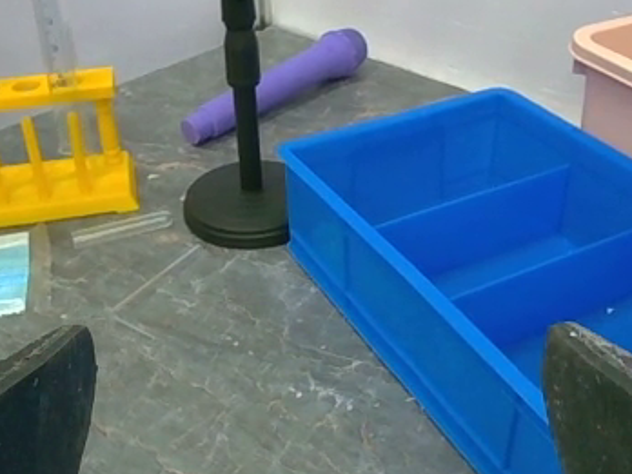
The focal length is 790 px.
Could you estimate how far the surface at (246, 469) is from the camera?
About 41.8 centimetres
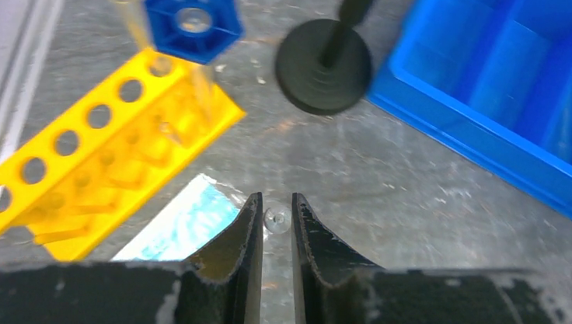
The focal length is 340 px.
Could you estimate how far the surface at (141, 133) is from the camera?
About 33.5 centimetres
